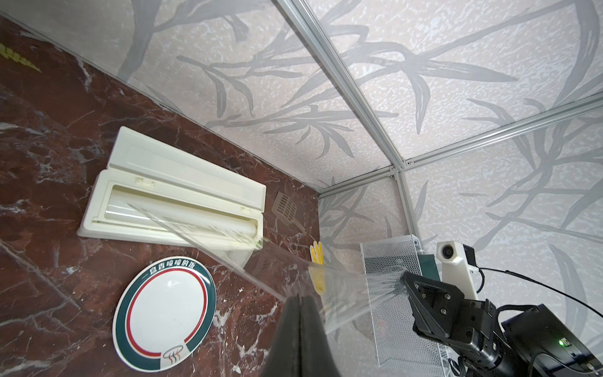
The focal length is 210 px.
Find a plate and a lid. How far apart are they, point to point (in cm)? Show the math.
Plate: pixel (166, 307), depth ≈ 41.3 cm
Lid: pixel (143, 156), depth ≈ 37.9 cm
Gap across the image ≈ 27.2 cm
Depth gap = 41.3 − 37.9 = 3.4 cm
Total distance = √(gap across the image² + depth gap²) = √(27.2² + 3.4²) = 27.4 cm
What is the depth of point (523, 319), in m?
0.287
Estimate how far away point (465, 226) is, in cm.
68.6
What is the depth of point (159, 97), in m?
0.519
